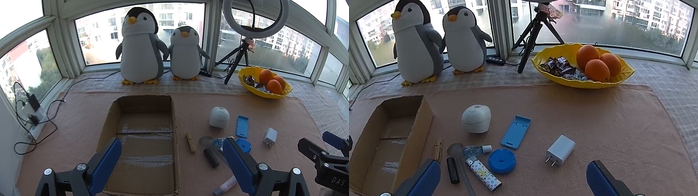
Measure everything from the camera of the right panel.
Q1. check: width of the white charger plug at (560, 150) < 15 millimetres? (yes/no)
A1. No.

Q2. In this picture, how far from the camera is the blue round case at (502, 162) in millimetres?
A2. I'd estimate 301 millimetres.

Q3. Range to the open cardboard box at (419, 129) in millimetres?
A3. Roughly 336 millimetres.

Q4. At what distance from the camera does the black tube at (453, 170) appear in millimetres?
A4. It's roughly 294 millimetres from the lens.

